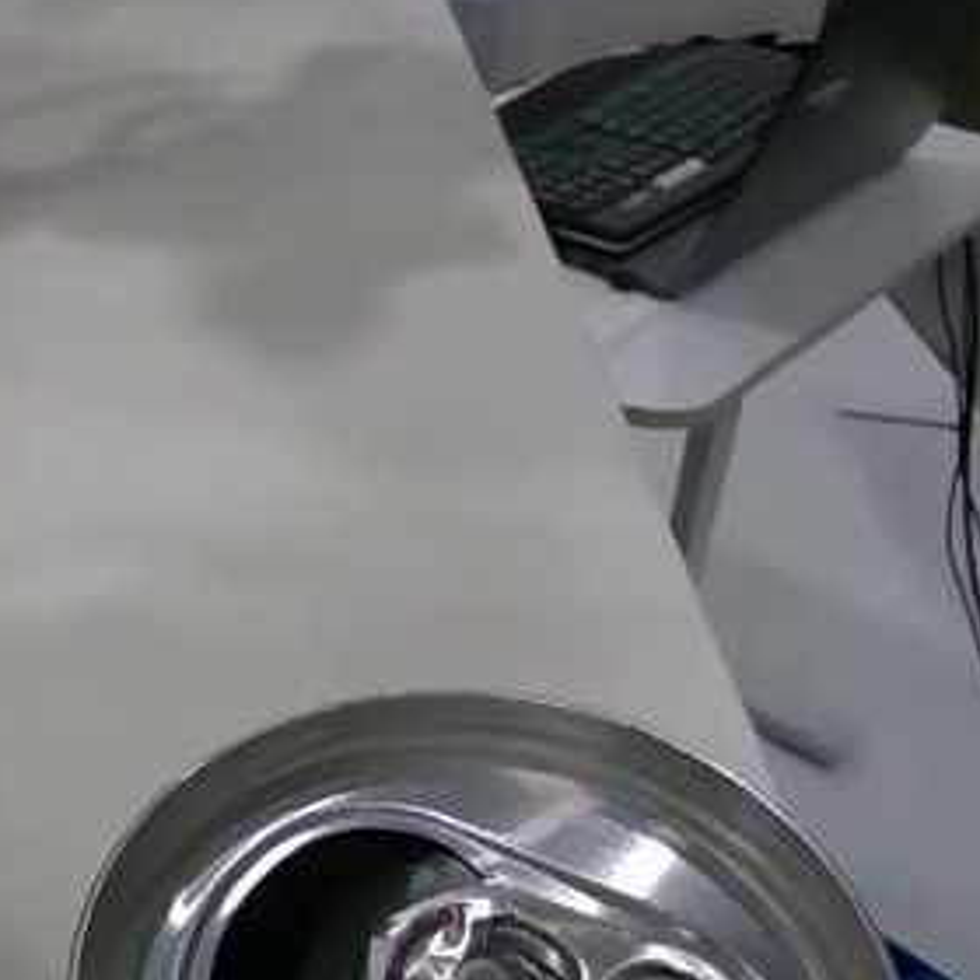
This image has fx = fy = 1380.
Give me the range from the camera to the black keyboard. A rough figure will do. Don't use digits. ninety-one centimetres
